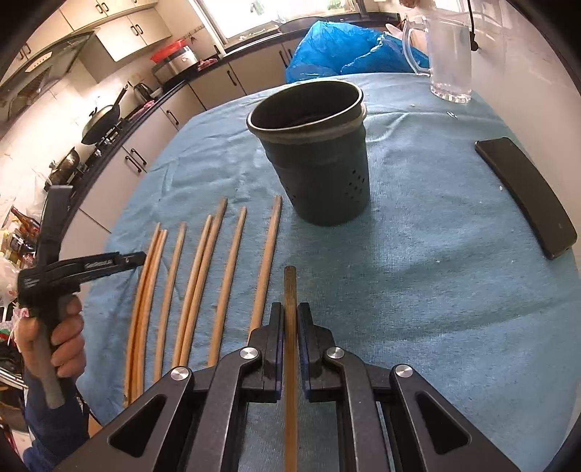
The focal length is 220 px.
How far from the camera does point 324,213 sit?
17.6 centimetres

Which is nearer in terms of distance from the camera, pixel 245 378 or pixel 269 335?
pixel 245 378

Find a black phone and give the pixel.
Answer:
[527,196]

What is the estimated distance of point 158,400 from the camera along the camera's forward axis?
0.164ft

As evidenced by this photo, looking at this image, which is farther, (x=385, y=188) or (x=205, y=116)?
(x=205, y=116)

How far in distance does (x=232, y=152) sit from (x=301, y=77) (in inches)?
17.33

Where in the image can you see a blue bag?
(345, 47)

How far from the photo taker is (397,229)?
166 mm

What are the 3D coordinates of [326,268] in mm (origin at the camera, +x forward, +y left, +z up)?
(171, -31, -13)

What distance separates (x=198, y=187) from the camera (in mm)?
292

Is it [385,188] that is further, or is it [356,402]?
[385,188]

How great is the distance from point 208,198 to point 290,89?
0.173m

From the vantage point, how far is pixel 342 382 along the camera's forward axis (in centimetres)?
6.4

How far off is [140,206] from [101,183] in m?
0.743

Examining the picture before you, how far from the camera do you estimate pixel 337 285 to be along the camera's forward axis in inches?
6.35

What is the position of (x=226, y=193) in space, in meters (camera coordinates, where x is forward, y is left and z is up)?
(0.260, 0.073, 0.071)

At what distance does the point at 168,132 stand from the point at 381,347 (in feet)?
4.802

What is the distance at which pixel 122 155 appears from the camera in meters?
0.818

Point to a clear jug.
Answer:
(447, 55)

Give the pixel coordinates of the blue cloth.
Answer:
(418, 291)

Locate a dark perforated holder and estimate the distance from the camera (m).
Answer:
(320,171), 0.136 m

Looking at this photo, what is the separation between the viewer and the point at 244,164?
0.916 ft
